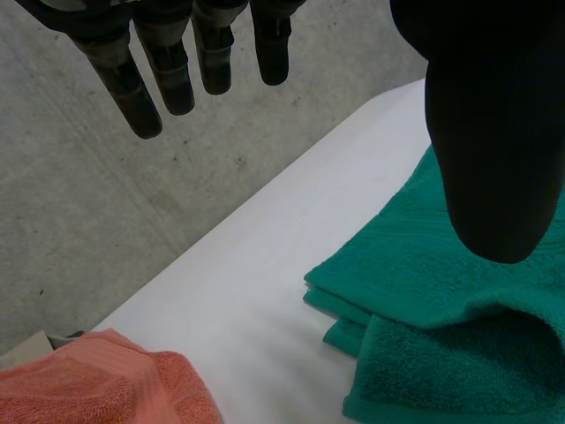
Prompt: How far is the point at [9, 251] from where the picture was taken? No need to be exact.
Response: 0.52 m

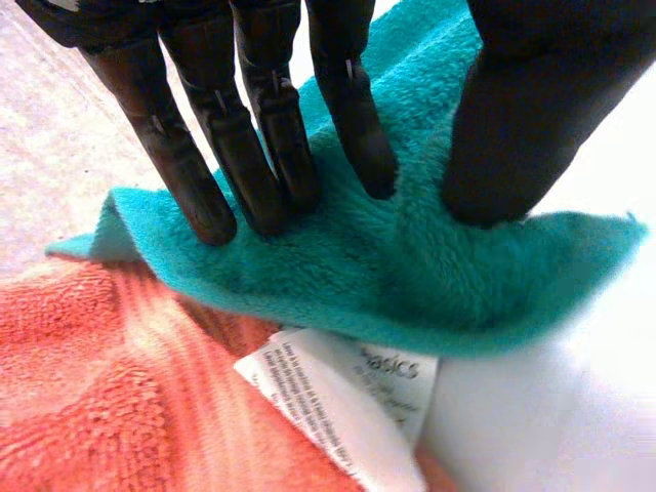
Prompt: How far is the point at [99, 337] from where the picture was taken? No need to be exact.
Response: 0.16 m

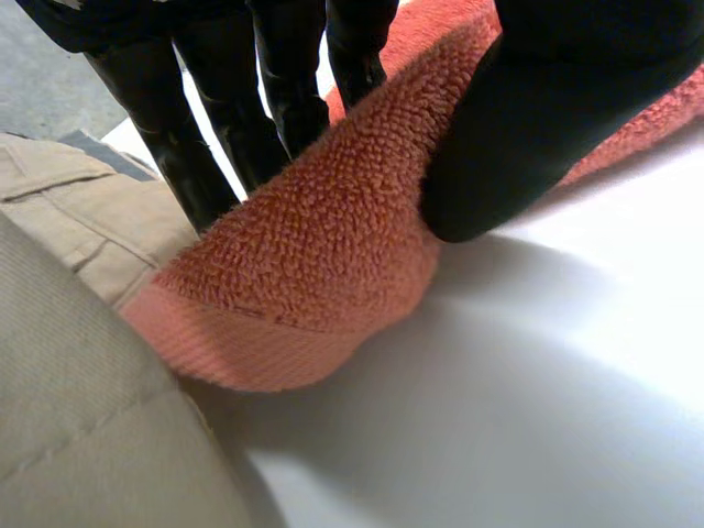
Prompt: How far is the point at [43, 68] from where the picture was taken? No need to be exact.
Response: 0.50 m

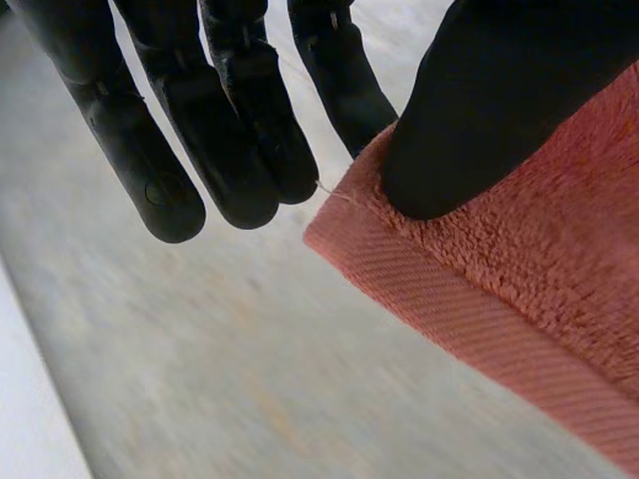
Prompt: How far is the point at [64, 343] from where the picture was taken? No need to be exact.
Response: 0.67 m

